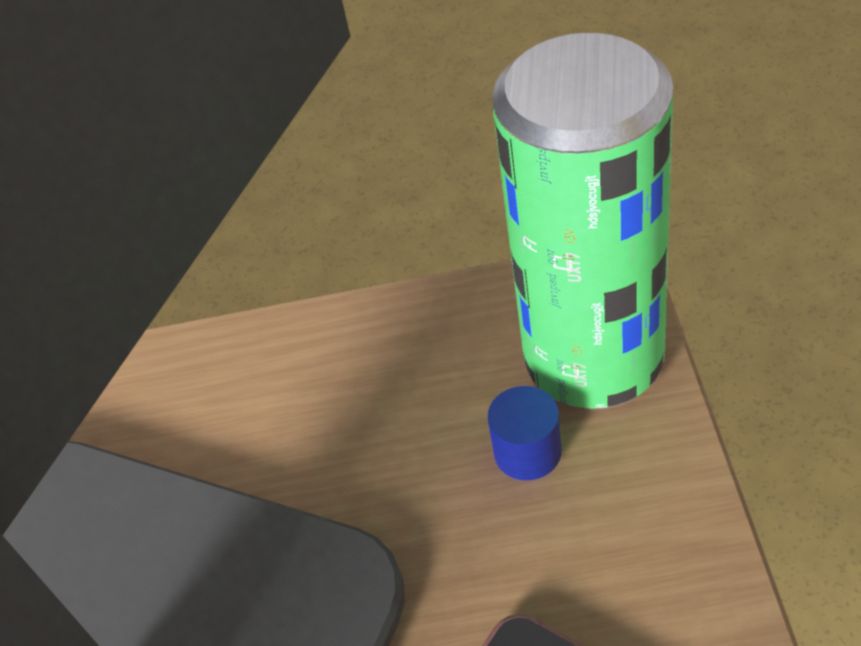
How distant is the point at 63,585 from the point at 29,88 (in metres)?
0.19

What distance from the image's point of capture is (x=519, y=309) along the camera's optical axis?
397mm

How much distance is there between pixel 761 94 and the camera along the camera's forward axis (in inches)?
73.63

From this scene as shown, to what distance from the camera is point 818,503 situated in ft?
4.52

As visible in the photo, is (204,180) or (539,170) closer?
(539,170)

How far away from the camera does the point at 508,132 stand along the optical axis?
0.32 metres

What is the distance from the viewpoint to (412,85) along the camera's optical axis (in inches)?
79.40

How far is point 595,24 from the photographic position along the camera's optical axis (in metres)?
2.06

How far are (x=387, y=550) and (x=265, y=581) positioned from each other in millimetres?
43

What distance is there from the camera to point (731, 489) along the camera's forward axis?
0.39m

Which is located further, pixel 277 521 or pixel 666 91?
pixel 277 521

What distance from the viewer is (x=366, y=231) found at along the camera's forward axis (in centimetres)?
179.5

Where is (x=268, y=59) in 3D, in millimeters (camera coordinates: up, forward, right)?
(88, 373, -54)

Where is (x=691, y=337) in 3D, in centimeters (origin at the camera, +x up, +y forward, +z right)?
(-2.1, 156.8, 36.6)

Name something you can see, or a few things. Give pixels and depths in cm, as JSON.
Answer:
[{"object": "cylinder", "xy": [525, 432], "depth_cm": 38.4}]

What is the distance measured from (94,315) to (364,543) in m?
0.12

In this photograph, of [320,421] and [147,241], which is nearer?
[147,241]

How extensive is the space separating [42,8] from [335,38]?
15.5cm
